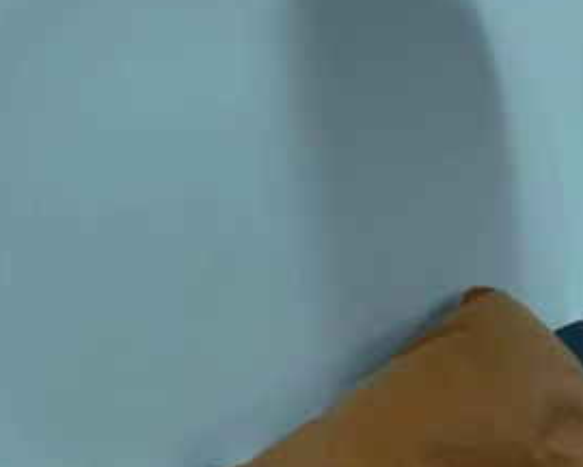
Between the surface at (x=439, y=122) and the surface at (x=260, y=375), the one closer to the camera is the surface at (x=260, y=375).
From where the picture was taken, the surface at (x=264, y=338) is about 195 mm away.
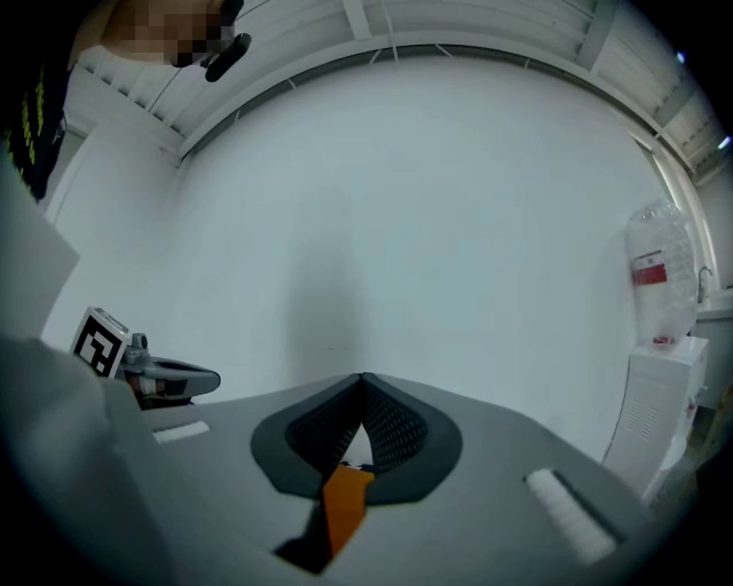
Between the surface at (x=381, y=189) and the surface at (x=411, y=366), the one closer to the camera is the surface at (x=411, y=366).
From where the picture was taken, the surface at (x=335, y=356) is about 458 mm away.
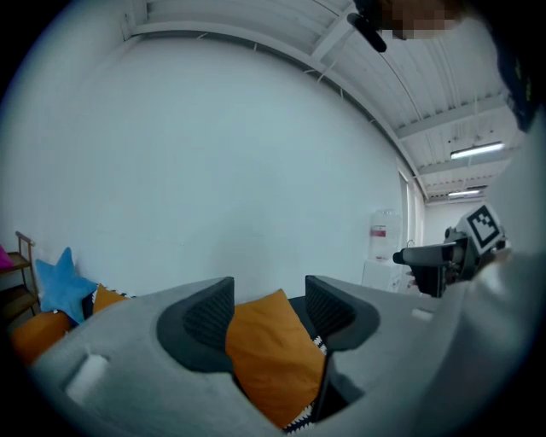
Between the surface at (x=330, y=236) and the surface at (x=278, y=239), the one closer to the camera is the surface at (x=278, y=239).
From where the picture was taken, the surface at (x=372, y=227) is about 1041 mm away.
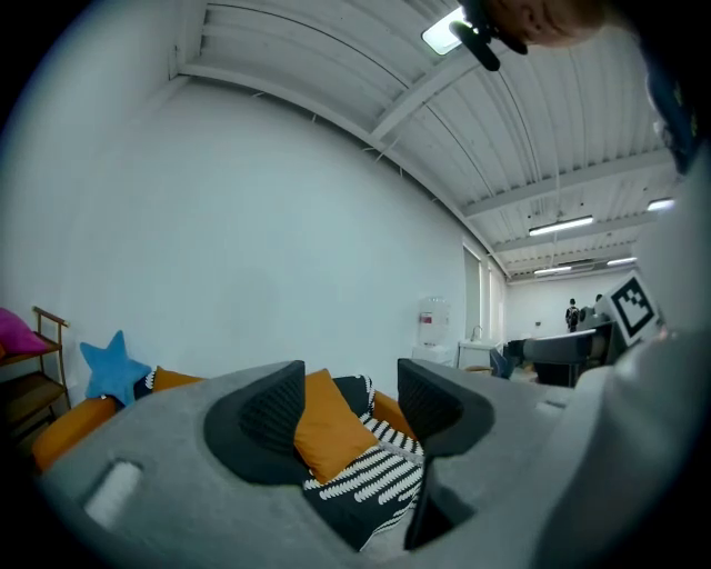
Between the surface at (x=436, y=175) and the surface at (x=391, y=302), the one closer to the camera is the surface at (x=391, y=302).
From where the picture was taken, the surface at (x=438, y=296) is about 1812 mm away.
